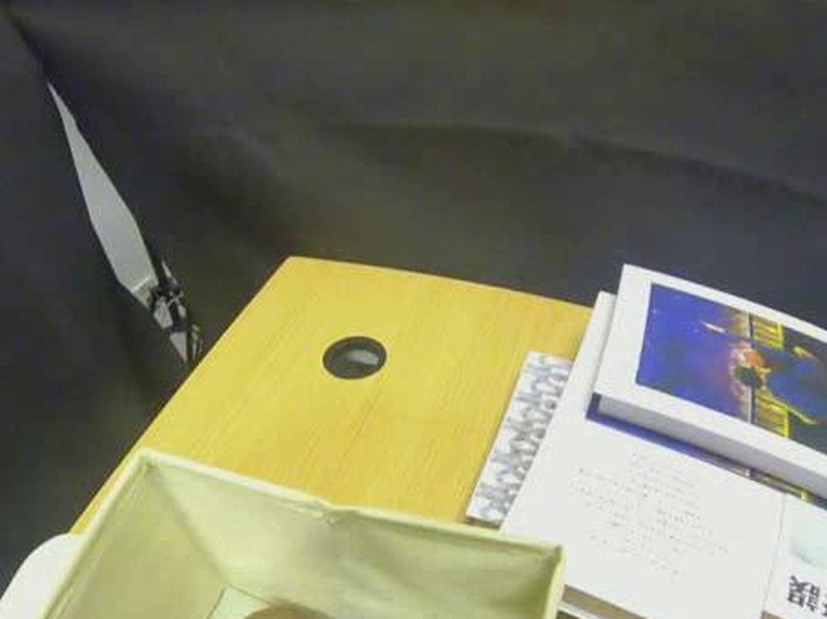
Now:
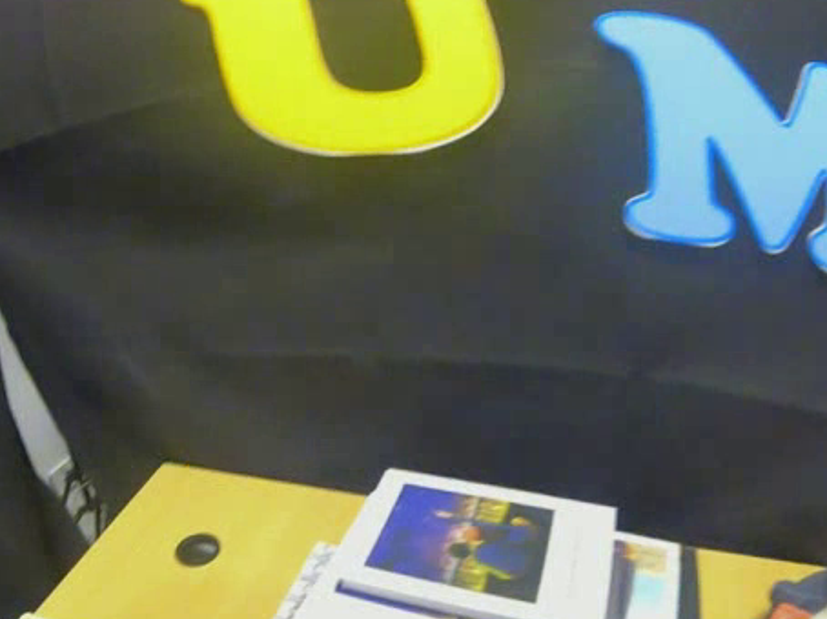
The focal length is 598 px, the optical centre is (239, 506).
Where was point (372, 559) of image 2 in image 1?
[642, 375]
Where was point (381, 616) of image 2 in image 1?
[659, 459]
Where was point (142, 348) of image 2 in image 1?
[262, 123]
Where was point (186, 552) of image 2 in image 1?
[338, 361]
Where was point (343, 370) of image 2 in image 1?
[539, 148]
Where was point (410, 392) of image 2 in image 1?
[624, 183]
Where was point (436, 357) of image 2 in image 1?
[657, 144]
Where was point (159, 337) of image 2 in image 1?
[285, 107]
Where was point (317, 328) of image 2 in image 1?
[505, 94]
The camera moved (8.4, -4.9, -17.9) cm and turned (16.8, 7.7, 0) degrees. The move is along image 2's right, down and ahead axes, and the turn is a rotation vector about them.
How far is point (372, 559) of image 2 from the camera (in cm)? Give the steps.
In image 1: (642, 375)
Lens distortion: too large to triangulate
Estimated depth ≈ 51.4 cm
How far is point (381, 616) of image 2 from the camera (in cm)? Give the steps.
In image 1: (659, 459)
Lens distortion: too large to triangulate
Estimated depth ≈ 49.2 cm
